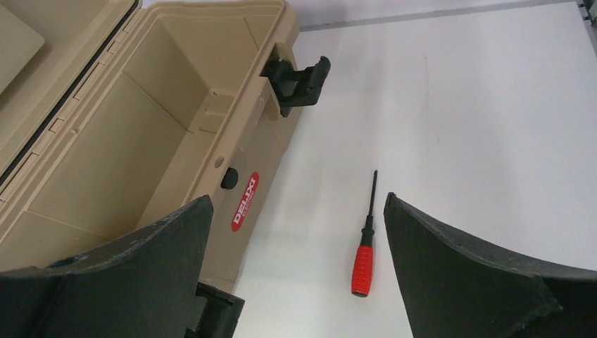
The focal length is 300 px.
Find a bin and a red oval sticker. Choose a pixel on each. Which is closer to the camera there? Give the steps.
Bin: pixel (176, 120), depth: about 50.0 cm
Red oval sticker: pixel (245, 201), depth: about 37.5 cm
Depths: 37.5 < 50.0
Answer: red oval sticker
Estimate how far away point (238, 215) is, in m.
0.368
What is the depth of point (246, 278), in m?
0.400
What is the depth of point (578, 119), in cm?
38.5
